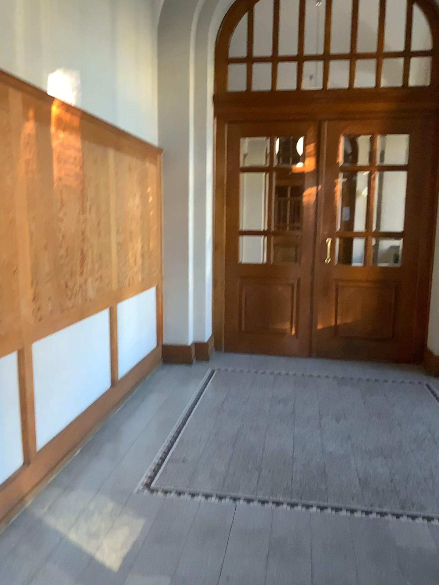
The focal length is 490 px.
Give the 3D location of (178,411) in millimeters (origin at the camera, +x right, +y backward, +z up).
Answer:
(-329, -3990, -1026)

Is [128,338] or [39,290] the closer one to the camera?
[39,290]

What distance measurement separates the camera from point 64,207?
297 centimetres

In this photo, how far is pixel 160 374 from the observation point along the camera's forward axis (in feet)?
16.2

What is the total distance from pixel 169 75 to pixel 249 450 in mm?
3672

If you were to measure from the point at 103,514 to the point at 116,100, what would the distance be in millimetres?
2975

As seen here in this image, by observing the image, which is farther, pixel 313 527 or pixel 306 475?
pixel 306 475

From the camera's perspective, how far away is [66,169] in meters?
2.98

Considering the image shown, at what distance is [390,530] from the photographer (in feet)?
8.17

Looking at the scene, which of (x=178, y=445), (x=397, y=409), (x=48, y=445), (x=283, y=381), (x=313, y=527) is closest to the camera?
(x=313, y=527)

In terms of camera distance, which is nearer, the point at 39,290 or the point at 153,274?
the point at 39,290

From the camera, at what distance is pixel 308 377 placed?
4.83 metres

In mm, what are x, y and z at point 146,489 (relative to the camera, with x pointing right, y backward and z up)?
(-419, -2826, -1178)

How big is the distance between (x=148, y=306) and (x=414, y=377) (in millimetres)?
2738

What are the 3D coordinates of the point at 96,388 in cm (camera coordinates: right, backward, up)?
(-92, -365, -77)

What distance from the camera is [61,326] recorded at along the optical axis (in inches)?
119

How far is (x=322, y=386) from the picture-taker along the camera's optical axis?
4.57 metres

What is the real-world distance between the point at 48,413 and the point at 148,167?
8.59 feet

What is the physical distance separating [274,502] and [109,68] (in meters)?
3.23

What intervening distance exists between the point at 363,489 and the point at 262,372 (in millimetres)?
2184

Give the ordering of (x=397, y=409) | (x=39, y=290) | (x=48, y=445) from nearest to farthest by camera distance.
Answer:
(x=39, y=290)
(x=48, y=445)
(x=397, y=409)

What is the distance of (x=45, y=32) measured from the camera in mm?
2760

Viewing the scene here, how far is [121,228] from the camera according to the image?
13.1 feet
